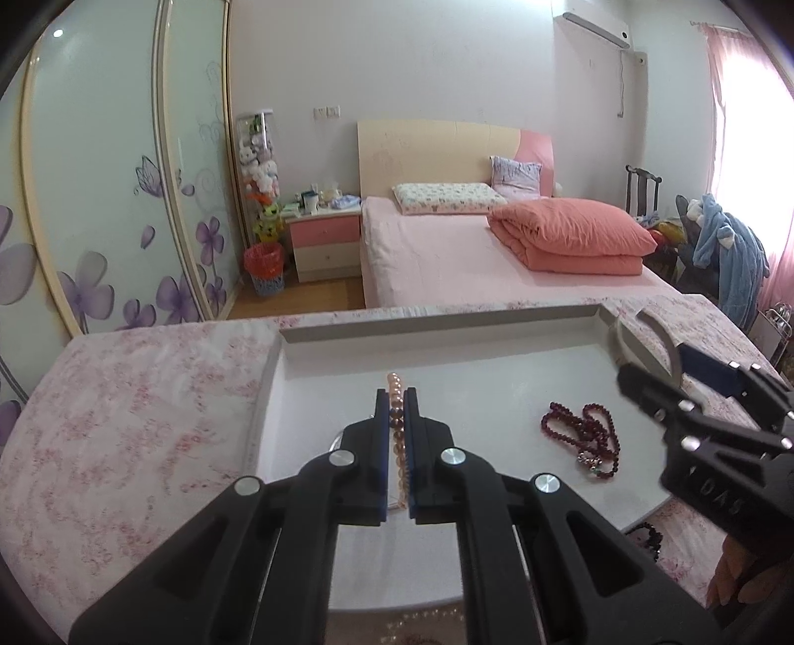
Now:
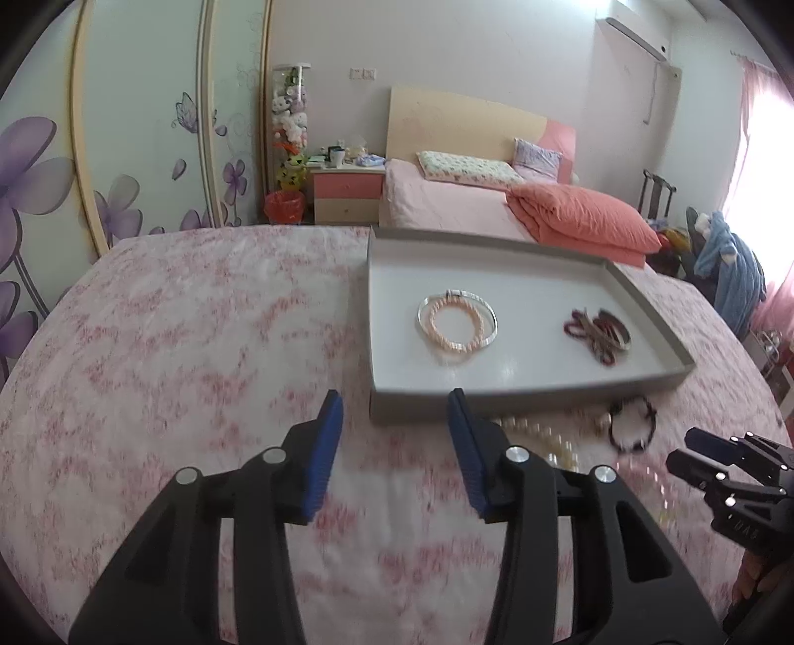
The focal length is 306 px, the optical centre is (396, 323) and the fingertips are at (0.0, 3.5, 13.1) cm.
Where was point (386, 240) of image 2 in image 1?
[300, 343]
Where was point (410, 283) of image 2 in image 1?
[329, 398]
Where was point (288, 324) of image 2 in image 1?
[188, 471]
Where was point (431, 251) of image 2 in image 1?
[356, 348]
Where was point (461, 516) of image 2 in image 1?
out of view
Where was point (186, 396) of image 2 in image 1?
[110, 543]
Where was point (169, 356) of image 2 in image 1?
[96, 495]
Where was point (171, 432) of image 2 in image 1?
[103, 575]
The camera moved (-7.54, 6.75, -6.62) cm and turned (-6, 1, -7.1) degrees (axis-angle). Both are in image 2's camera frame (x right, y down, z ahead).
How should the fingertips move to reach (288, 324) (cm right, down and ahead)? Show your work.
Same point in image 1: (188, 471)
Lens distortion: too large to triangulate
Depth by eye ≈ 23.5 cm
Right of the camera ≈ -8.6 cm
Down from the camera ≈ 0.1 cm
From the fingertips = (right, down, depth) - fingertips = (-8.6, 0.1, 23.5) - (0.0, 3.5, 13.1) = (-8.6, -3.4, 10.4) cm
Between the fingers? no
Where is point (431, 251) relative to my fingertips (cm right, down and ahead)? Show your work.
Same point in image 1: (356, 348)
Lens distortion: small
Without the rotation = (356, 348) rotated by (6, -1, 7.1) degrees = (350, 311)
Parallax in x = 350 - 431 = -81 px
Pixels from centre = 350 - 396 = -46 px
Depth = (focal length * move right - pixels from centre * move ahead) / parallax = (306 * (-7.54) - (-46) * (-6.62)) / (-81) = (-2307.24 - 304.52) / (-81) = -2611.76 / (-81) = 32.2 cm
Right of the camera ≈ 3.9 cm
Down from the camera ≈ -7.8 cm
From the fingertips = (right, down, depth) - fingertips = (3.9, -7.8, 32.2) - (0.0, 3.5, 13.1) = (3.9, -11.3, 19.1) cm
Between the fingers? no
